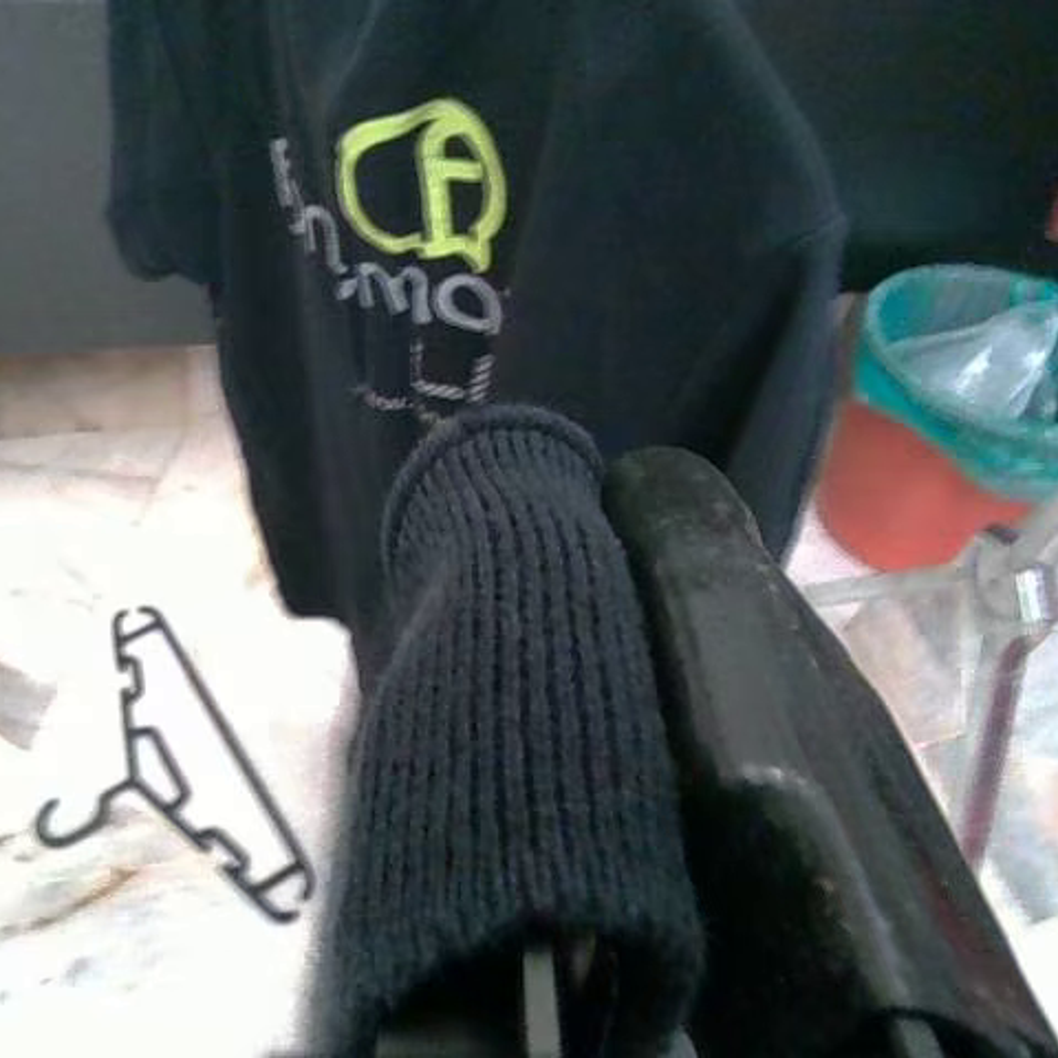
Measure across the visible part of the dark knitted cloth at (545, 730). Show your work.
True size ≈ 2.1 cm
Opposite edges: (358, 732), (662, 730)
Size in the image = √((662 − 358)² + (732 − 730)²) = 304 px
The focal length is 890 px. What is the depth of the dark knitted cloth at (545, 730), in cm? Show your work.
Distance from the camera = focal length × true size ÷ size in the image = 890 × 2.1 ÷ 304 = 6.1 cm
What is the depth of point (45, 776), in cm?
82.0
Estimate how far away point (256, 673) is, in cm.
89.9
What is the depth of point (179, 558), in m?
0.989
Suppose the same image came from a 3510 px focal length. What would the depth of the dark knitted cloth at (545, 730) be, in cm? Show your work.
Distance from the camera = focal length × true size ÷ size in the image = 3510 × 2.1 ÷ 304 = 24.2 cm
